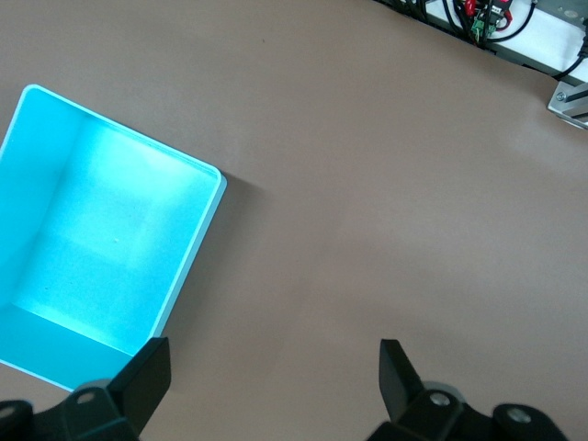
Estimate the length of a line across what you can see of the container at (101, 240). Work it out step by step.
Actual size ≈ 33.3 cm
Edge pixels: (22, 369), (129, 128)
Apparent size = √((129 − 22)² + (369 − 128)²) = 264 px
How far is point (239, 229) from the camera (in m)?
0.513
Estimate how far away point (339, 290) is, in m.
0.523
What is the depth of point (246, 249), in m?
0.516
